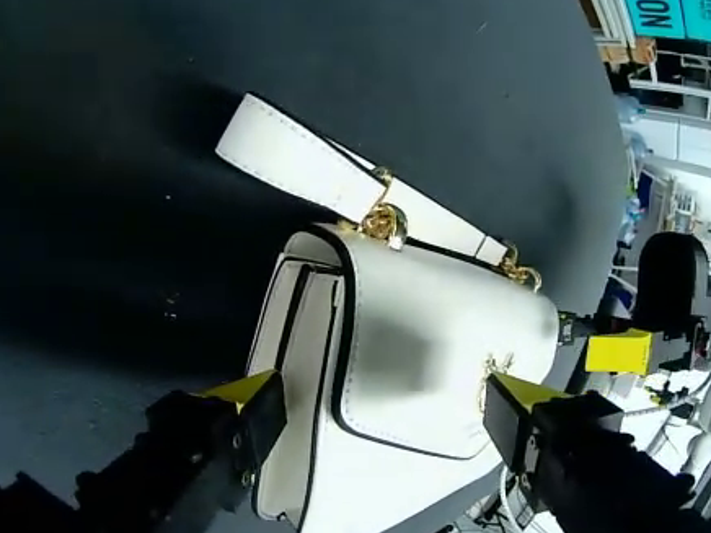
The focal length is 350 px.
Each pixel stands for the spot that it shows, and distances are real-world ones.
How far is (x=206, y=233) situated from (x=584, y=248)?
452 millimetres

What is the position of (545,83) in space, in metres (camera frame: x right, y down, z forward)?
(0.157, -0.154, 0.229)

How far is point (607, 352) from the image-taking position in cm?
17.7

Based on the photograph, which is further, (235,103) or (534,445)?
(235,103)

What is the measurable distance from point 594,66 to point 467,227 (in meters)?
0.343

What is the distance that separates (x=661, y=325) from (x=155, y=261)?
0.333 meters

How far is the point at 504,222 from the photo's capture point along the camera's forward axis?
23.1 centimetres

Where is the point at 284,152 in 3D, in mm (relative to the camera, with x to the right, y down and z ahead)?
(-18, -28, 82)

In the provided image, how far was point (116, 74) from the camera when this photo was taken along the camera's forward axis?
7.8 cm

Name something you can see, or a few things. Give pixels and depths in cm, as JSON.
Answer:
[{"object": "bag", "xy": [401, 361], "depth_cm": 10.6}]

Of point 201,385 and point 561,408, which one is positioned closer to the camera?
point 561,408

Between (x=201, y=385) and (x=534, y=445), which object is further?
(x=201, y=385)

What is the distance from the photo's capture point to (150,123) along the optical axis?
0.091 m

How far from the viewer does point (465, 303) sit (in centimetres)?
13.4

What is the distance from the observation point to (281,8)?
0.102m

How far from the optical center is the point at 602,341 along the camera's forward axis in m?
0.183

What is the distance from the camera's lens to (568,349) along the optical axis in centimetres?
47.3
